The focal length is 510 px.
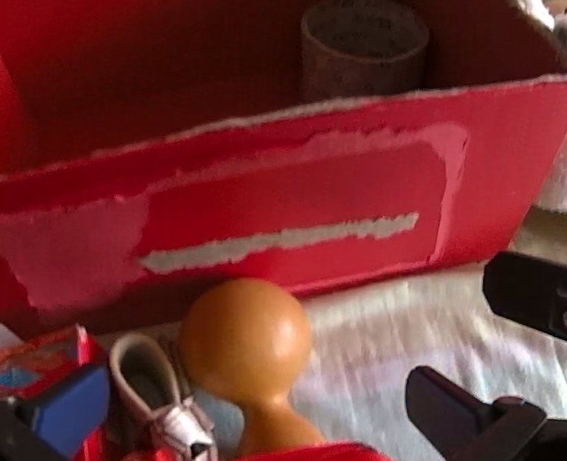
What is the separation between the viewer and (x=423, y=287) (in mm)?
251

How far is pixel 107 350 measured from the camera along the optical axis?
0.243 meters

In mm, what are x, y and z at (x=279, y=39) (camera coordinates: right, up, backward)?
(-2, 134, -337)

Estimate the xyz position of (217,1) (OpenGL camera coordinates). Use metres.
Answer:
(-0.041, 0.150, -0.303)

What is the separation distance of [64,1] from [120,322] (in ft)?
0.663

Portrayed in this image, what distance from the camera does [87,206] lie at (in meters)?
0.163

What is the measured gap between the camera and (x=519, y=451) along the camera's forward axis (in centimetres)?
7.3

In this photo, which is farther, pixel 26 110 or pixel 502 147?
pixel 26 110

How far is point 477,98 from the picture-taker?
160 mm

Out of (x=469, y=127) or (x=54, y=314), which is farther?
(x=54, y=314)

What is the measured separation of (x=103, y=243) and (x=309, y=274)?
0.096 metres

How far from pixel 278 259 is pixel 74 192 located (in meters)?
0.094

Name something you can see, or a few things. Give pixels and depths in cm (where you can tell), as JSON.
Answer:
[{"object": "red cardboard box", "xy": [218, 164], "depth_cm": 16.2}, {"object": "brown tape roll", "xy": [364, 47]}, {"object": "patterned red packet", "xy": [22, 373], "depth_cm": 19.5}, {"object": "little pale shoe", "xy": [152, 380], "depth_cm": 20.1}]

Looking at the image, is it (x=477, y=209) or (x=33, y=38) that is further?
(x=33, y=38)

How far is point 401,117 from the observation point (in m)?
0.161

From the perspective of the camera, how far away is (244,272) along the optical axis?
0.726 ft

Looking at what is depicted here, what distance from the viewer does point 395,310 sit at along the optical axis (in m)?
0.250

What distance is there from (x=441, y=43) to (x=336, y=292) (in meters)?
0.162
